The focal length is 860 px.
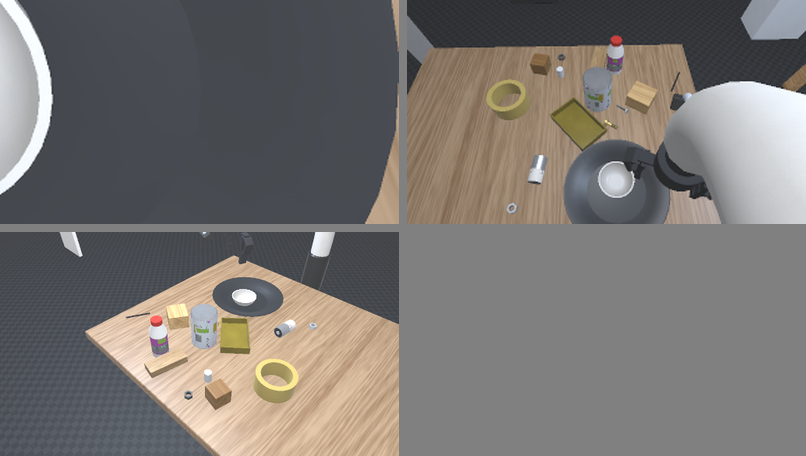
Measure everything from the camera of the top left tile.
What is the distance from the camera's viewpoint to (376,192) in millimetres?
237

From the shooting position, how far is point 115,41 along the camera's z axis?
23.4 centimetres

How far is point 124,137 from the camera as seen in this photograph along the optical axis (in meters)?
0.250

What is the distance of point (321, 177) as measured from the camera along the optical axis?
24.1 centimetres

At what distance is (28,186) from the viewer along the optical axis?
25.8cm

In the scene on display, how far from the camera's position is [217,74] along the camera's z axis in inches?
9.36

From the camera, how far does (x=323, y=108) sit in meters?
0.231

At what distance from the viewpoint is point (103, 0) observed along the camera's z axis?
228mm
